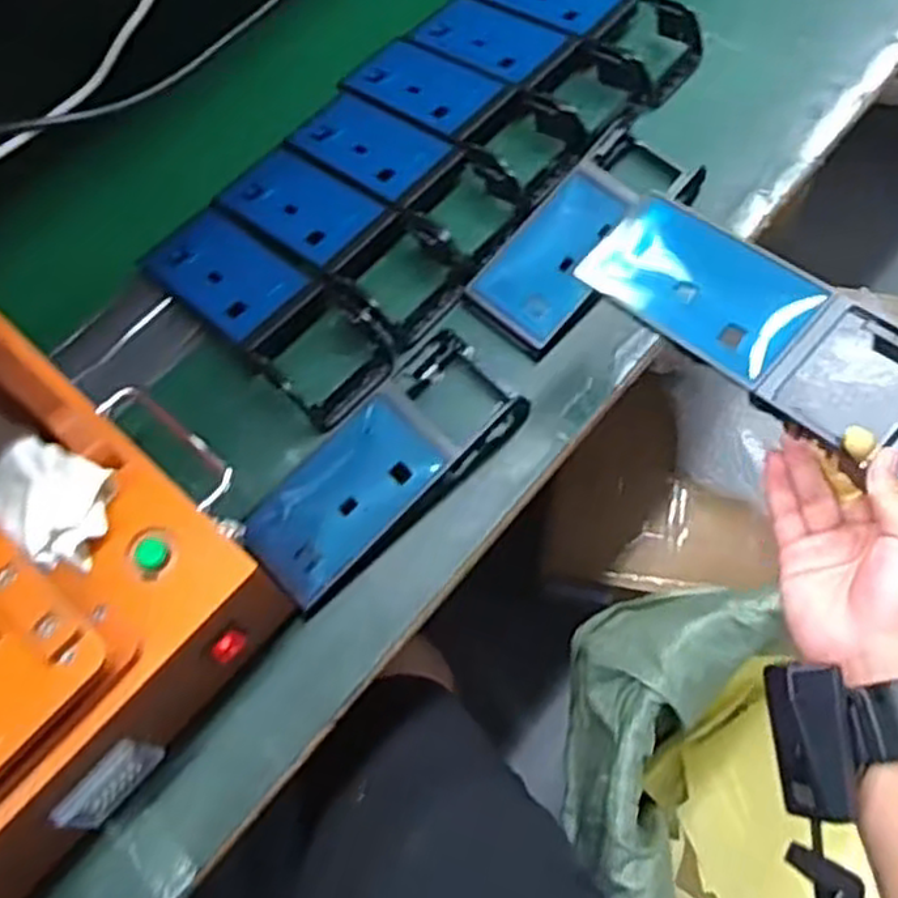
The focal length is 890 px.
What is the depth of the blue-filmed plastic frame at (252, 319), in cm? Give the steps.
Edges: (179, 229), (366, 396)
Physical size ≈ 18.7 cm
Apparent size = √((366 - 179)² + (396 - 229)²) = 251 px
Distance = focal length × physical size / apparent size = 890 × 18.7 / 251 = 66.3 cm
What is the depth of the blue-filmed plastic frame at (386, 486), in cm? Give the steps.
Edges: (270, 575), (484, 370)
Physical size ≈ 20.1 cm
Apparent size = √((484 - 270)² + (575 - 370)²) = 296 px
Distance = focal length × physical size / apparent size = 890 × 20.1 / 296 = 60.4 cm
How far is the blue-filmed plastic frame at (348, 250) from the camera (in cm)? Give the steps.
Edges: (250, 169), (431, 297)
Physical size ≈ 17.2 cm
Apparent size = √((431 - 250)² + (297 - 169)²) = 222 px
Distance = focal length × physical size / apparent size = 890 × 17.2 / 222 = 69.0 cm
